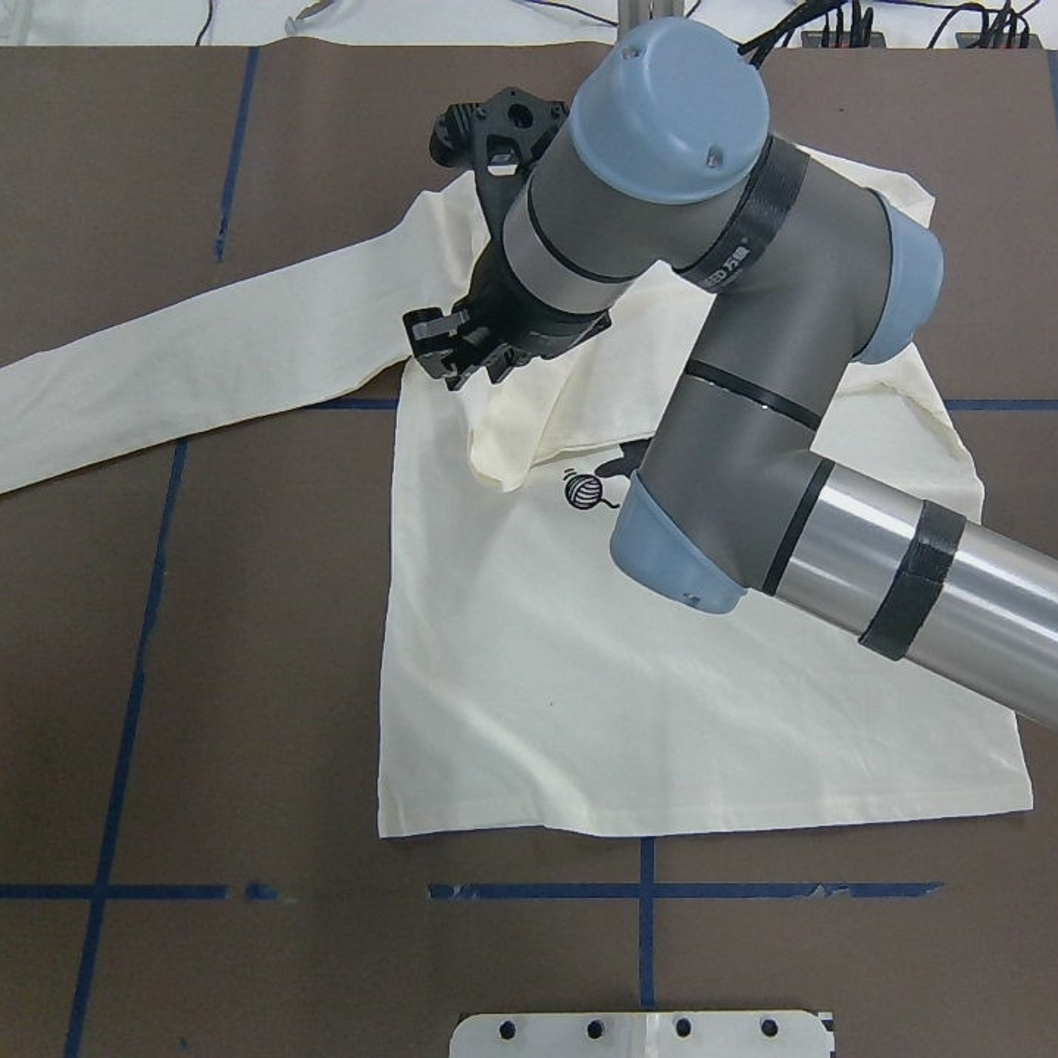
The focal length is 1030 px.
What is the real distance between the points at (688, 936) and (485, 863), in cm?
15.9
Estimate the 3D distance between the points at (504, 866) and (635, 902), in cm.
10.0
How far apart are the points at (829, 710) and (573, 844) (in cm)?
22.0
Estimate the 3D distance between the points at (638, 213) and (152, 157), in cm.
74.5
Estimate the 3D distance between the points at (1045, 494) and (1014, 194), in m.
0.311
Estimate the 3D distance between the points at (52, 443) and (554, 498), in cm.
43.0
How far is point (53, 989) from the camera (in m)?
0.731
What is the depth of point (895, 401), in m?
0.899
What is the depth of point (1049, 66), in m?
1.035
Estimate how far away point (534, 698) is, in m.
0.804
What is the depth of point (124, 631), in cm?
82.2
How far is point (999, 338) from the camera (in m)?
0.929
